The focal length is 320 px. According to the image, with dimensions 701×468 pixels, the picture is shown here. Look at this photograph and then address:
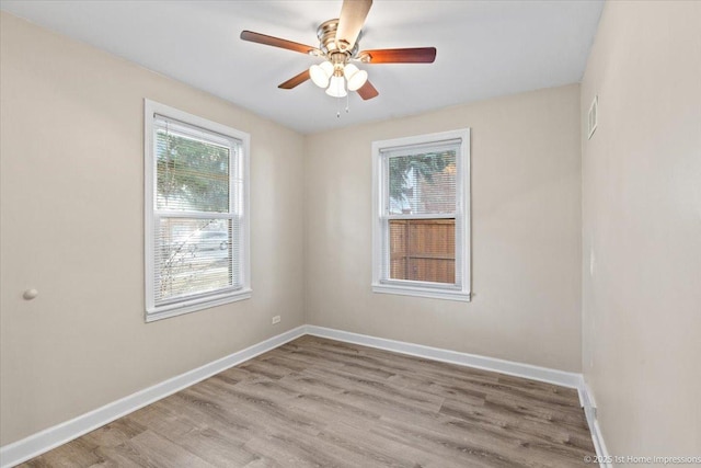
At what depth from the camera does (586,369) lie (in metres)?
2.49

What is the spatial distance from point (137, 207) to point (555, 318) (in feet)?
11.7

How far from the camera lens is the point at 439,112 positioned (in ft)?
10.9

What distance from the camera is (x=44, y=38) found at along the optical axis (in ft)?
6.58

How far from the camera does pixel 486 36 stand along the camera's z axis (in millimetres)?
2115

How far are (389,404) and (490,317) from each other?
1.31 metres

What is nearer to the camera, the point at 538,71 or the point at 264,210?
the point at 538,71

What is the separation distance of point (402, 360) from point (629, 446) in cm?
212

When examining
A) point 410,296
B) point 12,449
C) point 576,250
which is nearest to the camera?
point 12,449

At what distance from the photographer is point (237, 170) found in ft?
11.0

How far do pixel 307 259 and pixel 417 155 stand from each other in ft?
6.20

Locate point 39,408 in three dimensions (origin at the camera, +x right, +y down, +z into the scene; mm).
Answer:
(-1894, 1062, 1979)

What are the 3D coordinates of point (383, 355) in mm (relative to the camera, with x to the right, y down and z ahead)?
(360, 1310, 3496)

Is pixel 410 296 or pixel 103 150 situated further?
pixel 410 296

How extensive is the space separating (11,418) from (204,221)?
1761mm

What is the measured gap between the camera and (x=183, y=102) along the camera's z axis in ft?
9.16

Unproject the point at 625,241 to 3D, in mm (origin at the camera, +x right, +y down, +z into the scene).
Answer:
(1225, 34, 1443)

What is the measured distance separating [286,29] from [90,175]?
1649mm

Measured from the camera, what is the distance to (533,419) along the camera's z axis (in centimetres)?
230

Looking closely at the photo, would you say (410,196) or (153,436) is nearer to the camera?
(153,436)

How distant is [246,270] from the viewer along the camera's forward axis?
3.43 metres

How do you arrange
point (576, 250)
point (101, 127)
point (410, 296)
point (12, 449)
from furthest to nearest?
point (410, 296) → point (576, 250) → point (101, 127) → point (12, 449)

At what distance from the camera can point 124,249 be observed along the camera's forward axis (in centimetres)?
240
